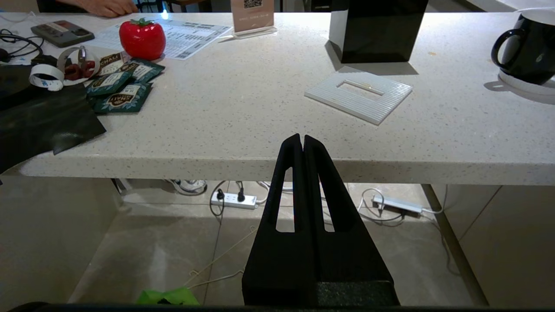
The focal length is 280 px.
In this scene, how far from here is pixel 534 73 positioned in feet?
1.476

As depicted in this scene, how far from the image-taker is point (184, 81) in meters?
0.514

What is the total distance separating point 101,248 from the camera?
1.148m

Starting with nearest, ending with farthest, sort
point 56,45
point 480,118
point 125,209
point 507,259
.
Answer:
point 480,118, point 56,45, point 507,259, point 125,209

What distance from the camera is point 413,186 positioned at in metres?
1.338

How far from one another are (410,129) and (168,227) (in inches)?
43.06

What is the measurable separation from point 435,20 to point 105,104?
79.6 cm

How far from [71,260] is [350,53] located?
3.754 feet

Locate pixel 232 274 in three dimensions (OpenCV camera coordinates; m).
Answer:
(-0.182, 0.419, 1.061)

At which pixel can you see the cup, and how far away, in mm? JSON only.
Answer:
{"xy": [527, 47], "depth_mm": 433}

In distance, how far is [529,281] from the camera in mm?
756

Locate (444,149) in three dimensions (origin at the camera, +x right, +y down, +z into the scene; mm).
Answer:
(211, -17, 367)

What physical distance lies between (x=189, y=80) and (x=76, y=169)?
0.765ft

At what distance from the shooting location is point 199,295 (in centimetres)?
101.5

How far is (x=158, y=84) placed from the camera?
1.665 feet

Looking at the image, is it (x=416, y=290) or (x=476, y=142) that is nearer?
(x=476, y=142)

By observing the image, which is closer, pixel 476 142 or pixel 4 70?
pixel 476 142

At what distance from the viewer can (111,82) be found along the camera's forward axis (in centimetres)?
47.3
